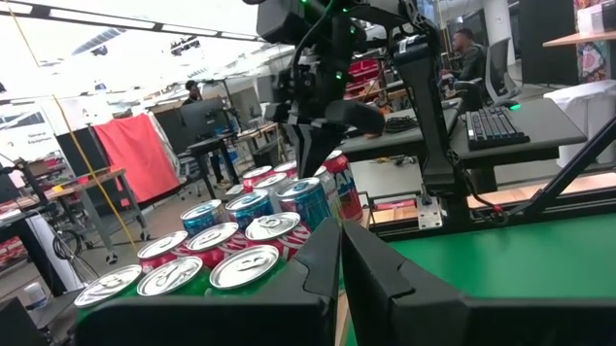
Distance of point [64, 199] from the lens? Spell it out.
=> three hundred forty-five centimetres
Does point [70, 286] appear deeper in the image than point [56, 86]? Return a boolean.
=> false
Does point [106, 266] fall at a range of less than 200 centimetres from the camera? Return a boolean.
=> false
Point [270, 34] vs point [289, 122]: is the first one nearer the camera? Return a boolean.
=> true
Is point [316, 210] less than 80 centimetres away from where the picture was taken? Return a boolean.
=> true
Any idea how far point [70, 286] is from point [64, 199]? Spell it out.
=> one hundred eight centimetres
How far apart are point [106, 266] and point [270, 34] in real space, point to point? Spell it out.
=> three hundred eighty centimetres
